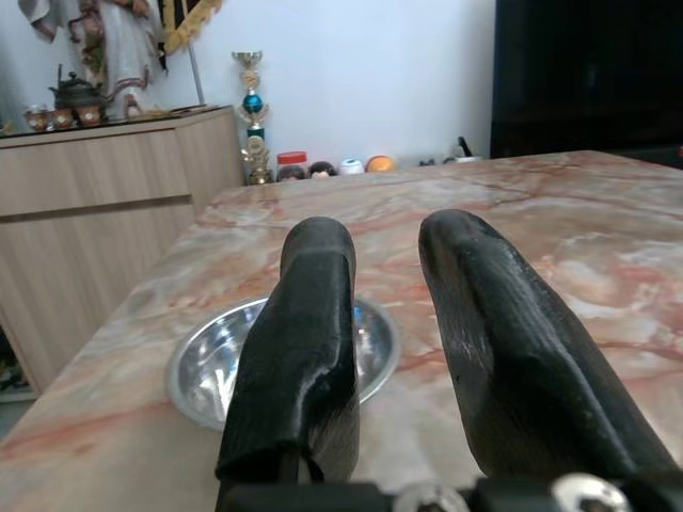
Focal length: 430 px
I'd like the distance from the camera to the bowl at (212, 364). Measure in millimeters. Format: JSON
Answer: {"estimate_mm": 276}
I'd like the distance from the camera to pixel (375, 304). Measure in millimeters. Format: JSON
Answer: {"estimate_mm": 284}
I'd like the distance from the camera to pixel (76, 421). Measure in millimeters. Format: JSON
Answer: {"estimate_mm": 281}
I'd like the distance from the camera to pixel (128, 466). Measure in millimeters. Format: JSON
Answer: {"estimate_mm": 238}
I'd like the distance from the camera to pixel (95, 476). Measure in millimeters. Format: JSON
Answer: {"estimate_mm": 234}
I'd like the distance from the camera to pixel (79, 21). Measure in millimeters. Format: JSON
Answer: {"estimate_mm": 1337}
